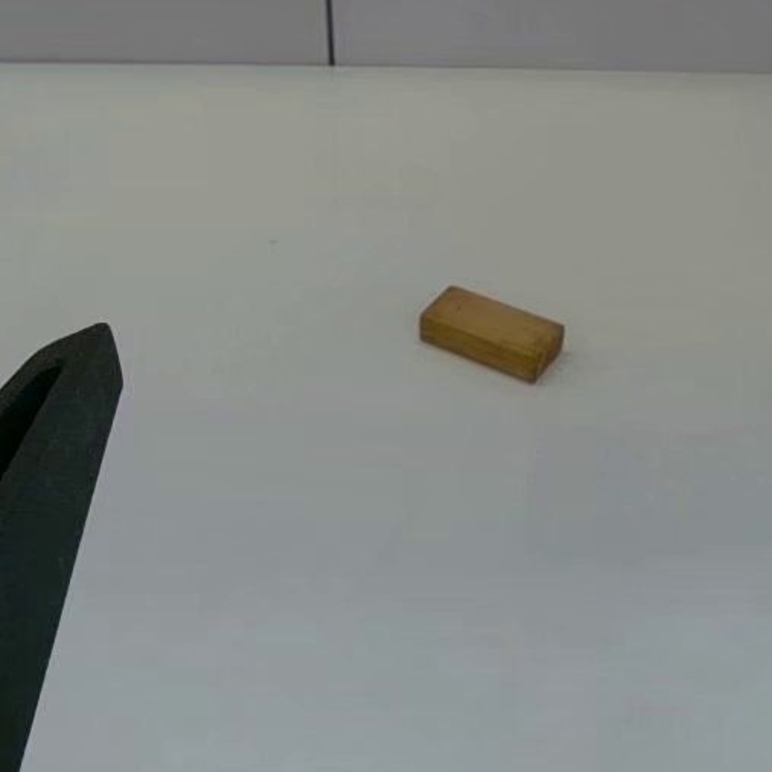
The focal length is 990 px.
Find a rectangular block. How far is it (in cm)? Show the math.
Location: (494, 332)
Endpoints: (427, 307), (556, 358)
Span in the image = √((556 − 427)² + (358 − 307)²) = 139 px
Real span ≈ 6.4 cm
Distance = focal length × real span / span in the image = 990 × 6.4 / 139 = 45.6 cm
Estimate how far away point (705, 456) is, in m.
0.389
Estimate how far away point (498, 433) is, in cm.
40.2
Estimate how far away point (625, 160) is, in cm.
59.5
